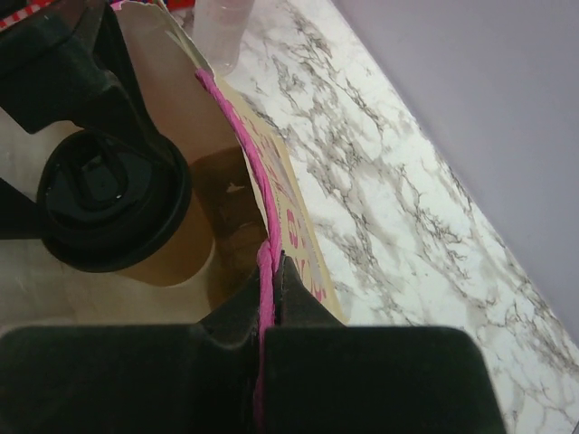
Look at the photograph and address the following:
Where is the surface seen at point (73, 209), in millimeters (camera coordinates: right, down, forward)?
(-115, -5, 185)

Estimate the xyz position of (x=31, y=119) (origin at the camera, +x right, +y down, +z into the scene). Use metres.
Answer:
(-0.059, -0.023, 0.080)

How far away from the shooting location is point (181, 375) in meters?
0.034

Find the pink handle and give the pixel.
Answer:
(237,127)

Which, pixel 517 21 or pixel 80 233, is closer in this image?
pixel 80 233

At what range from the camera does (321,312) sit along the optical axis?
88 millimetres

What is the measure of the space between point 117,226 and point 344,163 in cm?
38.6

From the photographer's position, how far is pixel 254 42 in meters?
0.525

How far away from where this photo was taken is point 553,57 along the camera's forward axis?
0.412 meters

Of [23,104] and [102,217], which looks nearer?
[23,104]

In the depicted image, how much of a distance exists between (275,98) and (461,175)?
0.329 m

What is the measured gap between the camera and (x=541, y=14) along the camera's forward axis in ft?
1.320

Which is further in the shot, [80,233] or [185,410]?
[80,233]

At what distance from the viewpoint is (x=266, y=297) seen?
9.9 centimetres

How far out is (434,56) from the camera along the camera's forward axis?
1.712 feet

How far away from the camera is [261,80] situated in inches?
20.08

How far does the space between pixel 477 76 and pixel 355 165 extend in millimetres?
207

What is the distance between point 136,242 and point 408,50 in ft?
1.731
